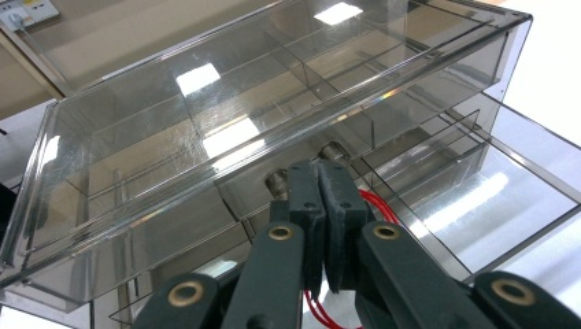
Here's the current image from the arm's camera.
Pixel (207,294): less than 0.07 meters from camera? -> Yes.
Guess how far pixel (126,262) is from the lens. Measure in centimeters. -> Around 11.7 centimeters.
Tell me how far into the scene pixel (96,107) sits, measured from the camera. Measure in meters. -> It's about 0.183 meters away.
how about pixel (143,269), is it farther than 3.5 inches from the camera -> Yes.
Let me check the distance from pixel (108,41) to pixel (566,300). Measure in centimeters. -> Looks like 157.4 centimeters.
